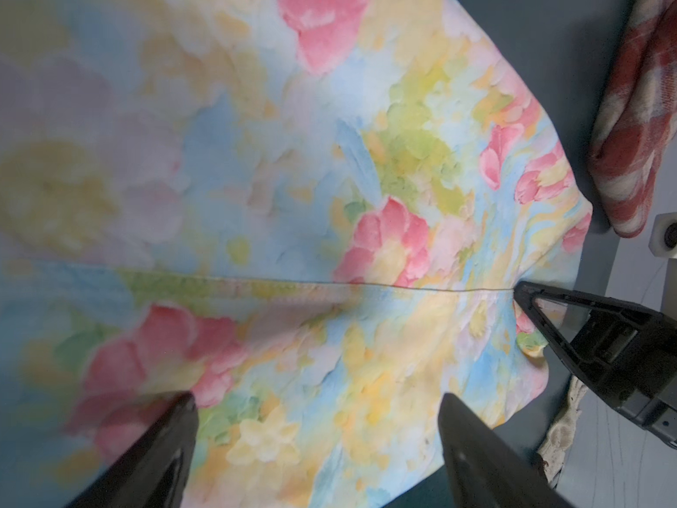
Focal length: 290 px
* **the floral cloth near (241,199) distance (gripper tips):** 7 cm
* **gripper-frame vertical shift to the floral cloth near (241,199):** up 6 cm
